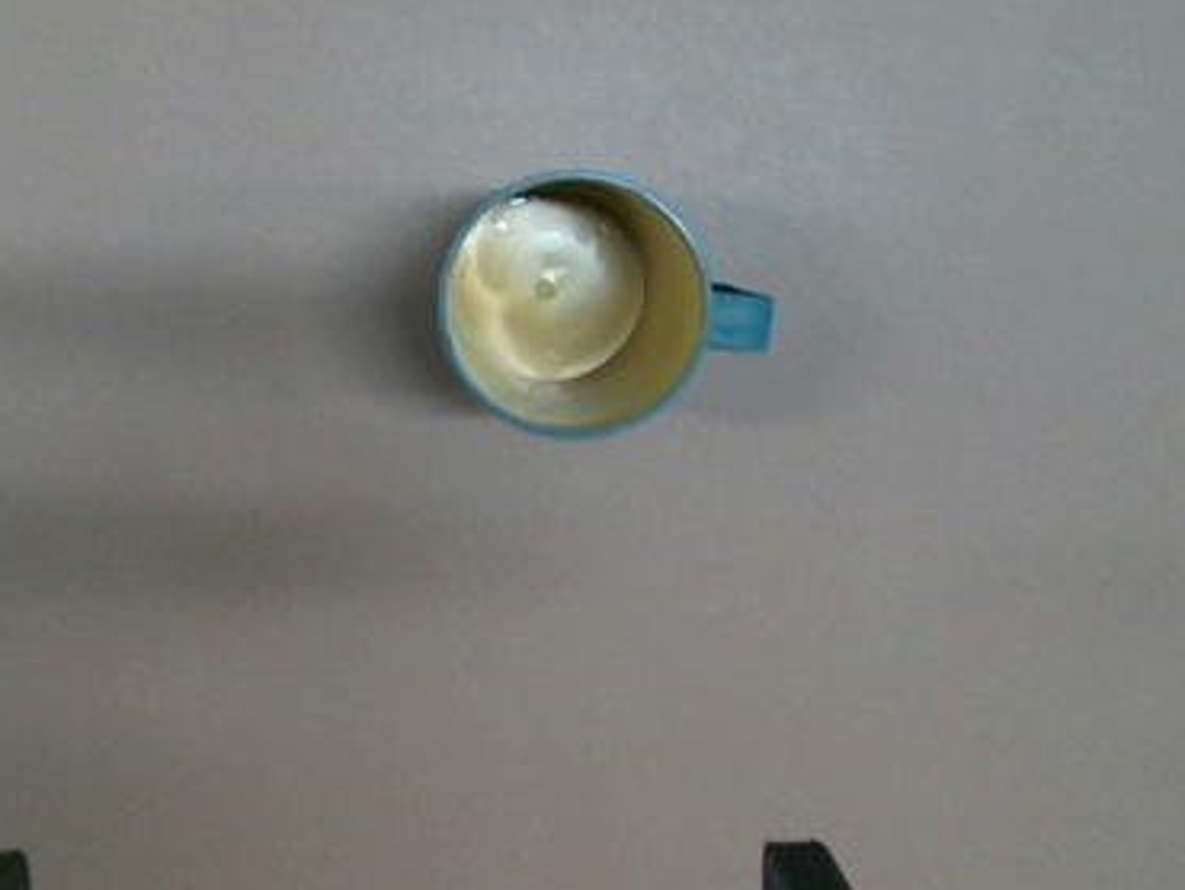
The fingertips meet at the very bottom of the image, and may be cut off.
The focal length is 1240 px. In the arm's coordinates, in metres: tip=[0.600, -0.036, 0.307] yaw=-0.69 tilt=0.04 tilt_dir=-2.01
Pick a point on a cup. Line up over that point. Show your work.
Cup: pixel (581, 308)
Spot straight below the gripper: (439, 441)
Offset right in the image ≈ 0.053 m
Offset up in the image ≈ 0.050 m
Image right, in the arm's axes = (cos(yaw), sin(yaw)) = (cos(-0.69), sin(-0.69)) = (0.771, -0.637)
Image up, in the arm's axes = (-sin(yaw), cos(yaw)) = (0.637, 0.771)
Move = offset right × image right + offset up × image up = 0.053 × (0.771, -0.637) + 0.050 × (0.637, 0.771) = (0.073, 0.005) m
Target = tip + move = (0.600, -0.036) + (0.073, 0.005) = (0.673, -0.031) m
Length of the move = √(0.073² + 0.005²) = 0.073 m
Lined up before the move (within 0.02 m)? 0.073 ≥ 0.02, so no
